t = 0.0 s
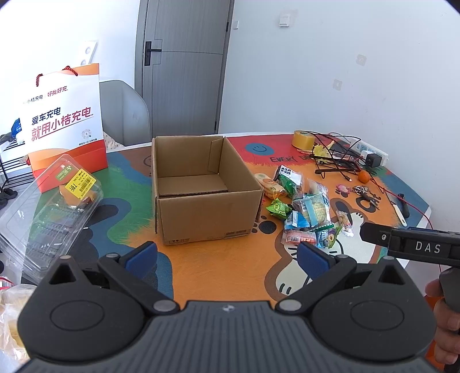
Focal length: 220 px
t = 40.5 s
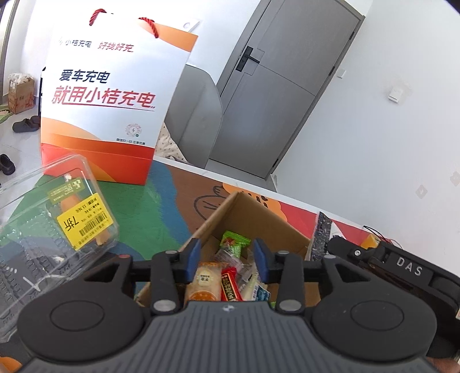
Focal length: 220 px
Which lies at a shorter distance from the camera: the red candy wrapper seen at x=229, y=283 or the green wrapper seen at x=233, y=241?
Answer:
Between the red candy wrapper seen at x=229, y=283 and the green wrapper seen at x=233, y=241, the one more in the foreground is the red candy wrapper.
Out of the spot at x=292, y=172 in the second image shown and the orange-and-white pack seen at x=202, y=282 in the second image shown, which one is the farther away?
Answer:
Given the spot at x=292, y=172 in the second image shown and the orange-and-white pack seen at x=202, y=282 in the second image shown, the farther one from the lens is the spot at x=292, y=172 in the second image shown.
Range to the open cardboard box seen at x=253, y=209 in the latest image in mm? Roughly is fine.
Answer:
Along the camera's viewing axis, the open cardboard box seen at x=253, y=209 in the latest image is 288 mm out.
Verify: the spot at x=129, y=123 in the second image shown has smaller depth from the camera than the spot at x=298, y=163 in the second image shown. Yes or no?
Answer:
Yes.
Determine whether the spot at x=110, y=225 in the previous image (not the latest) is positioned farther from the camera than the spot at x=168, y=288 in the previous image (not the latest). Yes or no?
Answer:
Yes.
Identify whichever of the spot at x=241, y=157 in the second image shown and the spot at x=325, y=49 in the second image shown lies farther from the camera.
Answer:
Between the spot at x=325, y=49 in the second image shown and the spot at x=241, y=157 in the second image shown, the one that lies farther from the camera is the spot at x=241, y=157 in the second image shown.
